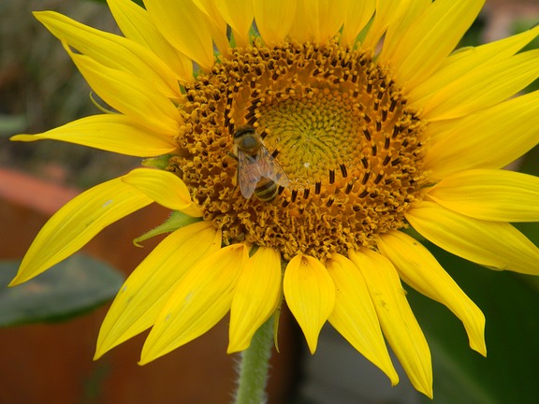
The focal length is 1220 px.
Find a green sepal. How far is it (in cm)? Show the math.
Location: (167, 226)
Edges: (133, 242), (200, 218)
Apparent span = √((200 − 133)² + (242 − 218)²) = 71 px
Physical span ≈ 1.1 cm
Distance from the camera = focal length × physical span ÷ apparent span = 1220 × 1.1 ÷ 71 = 18.9 cm
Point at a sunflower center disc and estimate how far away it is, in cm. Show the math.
Location: (310, 144)
Edges: (182, 114), (424, 178)
Apparent span = √((424 − 182)² + (178 − 114)²) = 250 px
Physical span ≈ 4.4 cm
Distance from the camera = focal length × physical span ÷ apparent span = 1220 × 4.4 ÷ 250 = 21.5 cm
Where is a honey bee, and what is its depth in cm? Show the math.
Location: (256, 166)
Edges: (240, 128), (271, 200)
Apparent span = √((271 − 240)² + (200 − 128)²) = 78 px
Physical span ≈ 1.3 cm
Distance from the camera = focal length × physical span ÷ apparent span = 1220 × 1.3 ÷ 78 = 20.3 cm
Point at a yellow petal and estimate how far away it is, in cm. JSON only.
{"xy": [480, 240], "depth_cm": 19.5}
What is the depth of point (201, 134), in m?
0.21
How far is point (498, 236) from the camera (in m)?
0.19
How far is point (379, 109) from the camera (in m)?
0.22
